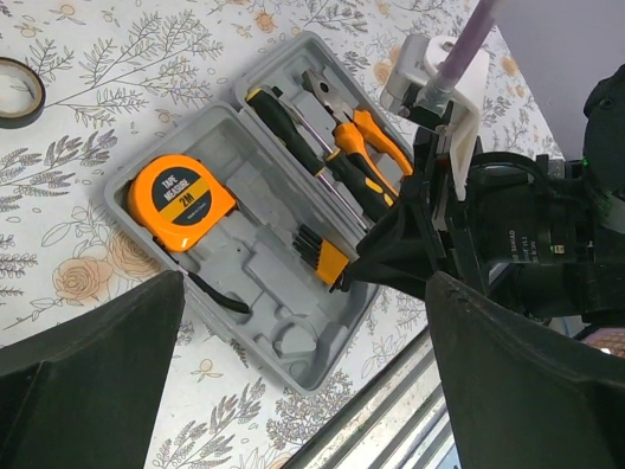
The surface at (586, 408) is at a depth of 6.4 cm.
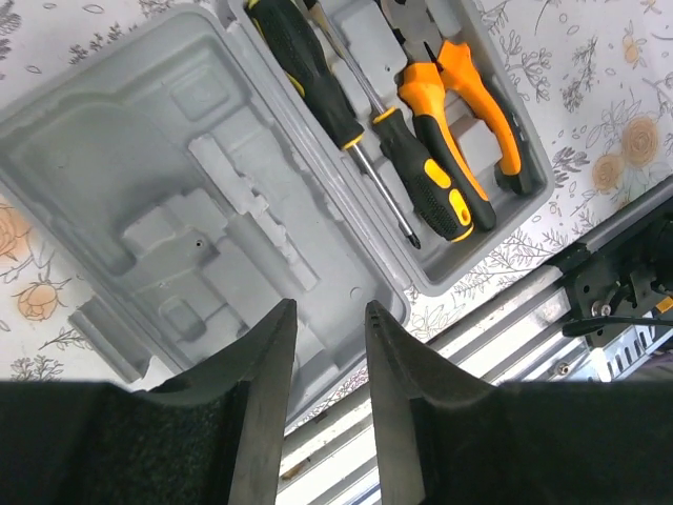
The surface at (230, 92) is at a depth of 20.8 cm.
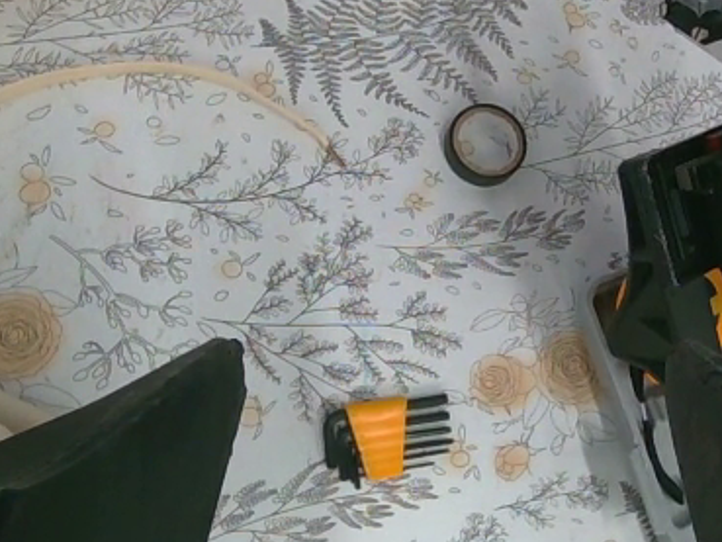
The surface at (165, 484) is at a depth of 11.7 cm.
